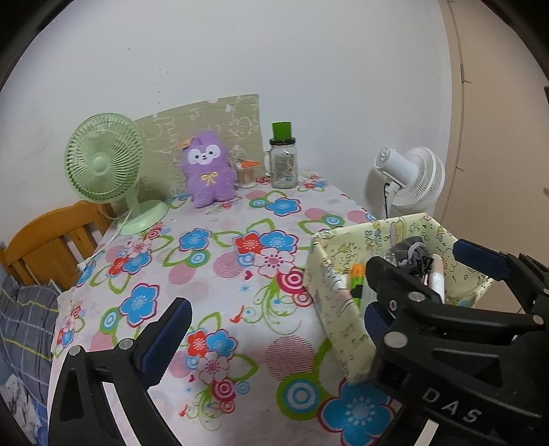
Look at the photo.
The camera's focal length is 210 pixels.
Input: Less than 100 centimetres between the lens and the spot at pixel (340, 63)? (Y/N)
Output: Y.
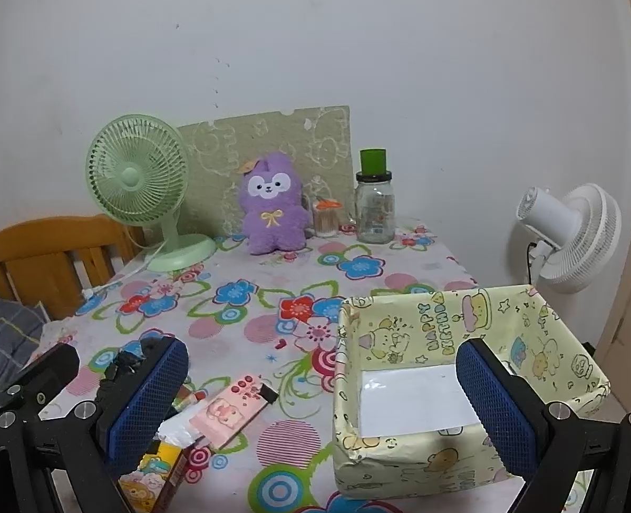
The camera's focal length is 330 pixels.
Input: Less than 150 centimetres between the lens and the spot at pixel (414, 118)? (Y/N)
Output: Y.
